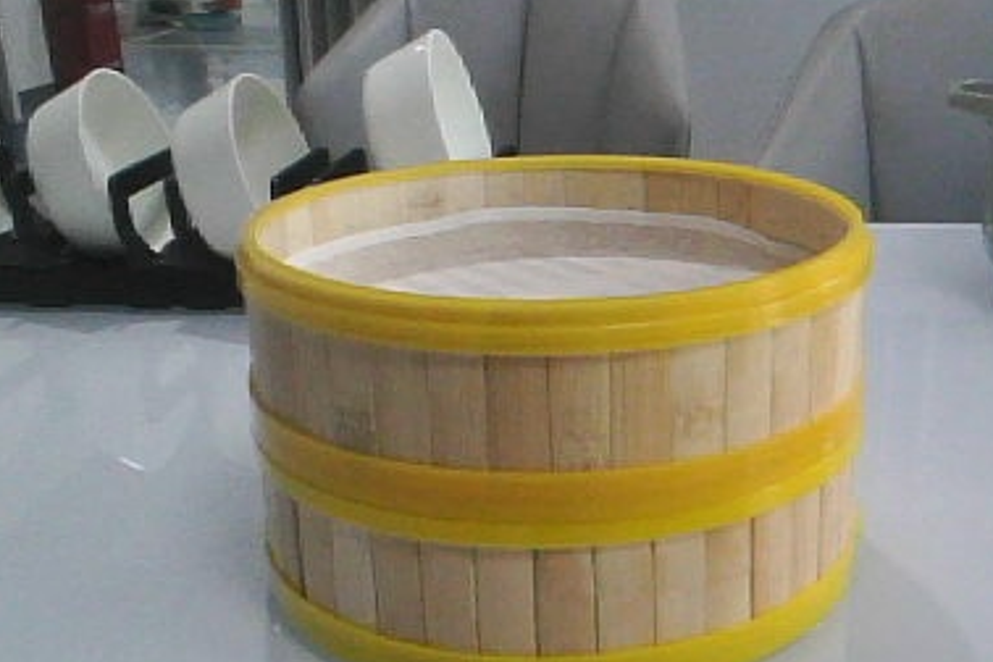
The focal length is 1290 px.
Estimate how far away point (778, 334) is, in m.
0.38
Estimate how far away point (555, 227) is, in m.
0.56
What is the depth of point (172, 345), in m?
0.73
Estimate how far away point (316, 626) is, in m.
0.42
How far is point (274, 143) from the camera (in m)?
0.83
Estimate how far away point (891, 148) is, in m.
1.08
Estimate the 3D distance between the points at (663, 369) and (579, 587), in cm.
7.1
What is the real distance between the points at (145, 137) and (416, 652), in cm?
58.6
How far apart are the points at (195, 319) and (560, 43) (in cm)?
91.1
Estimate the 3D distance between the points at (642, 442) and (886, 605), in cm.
13.5
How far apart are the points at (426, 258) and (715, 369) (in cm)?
20.5
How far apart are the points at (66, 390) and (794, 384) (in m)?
0.43
